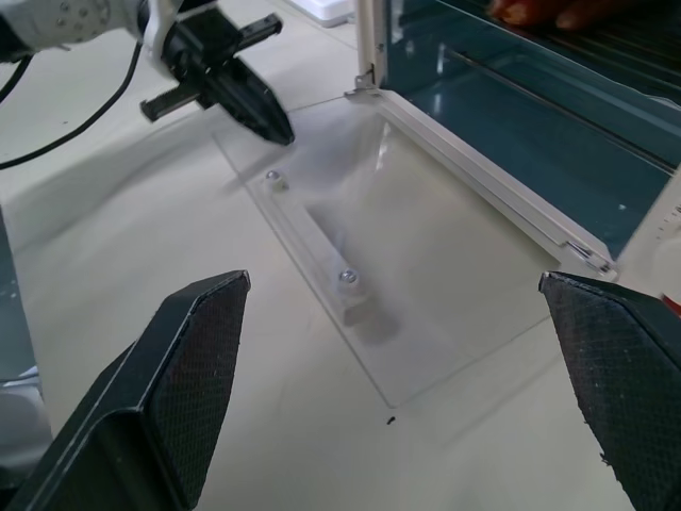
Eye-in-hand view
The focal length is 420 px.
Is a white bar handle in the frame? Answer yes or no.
yes
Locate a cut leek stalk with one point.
no cut leek stalk in this image
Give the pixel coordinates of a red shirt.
can't see any red shirt
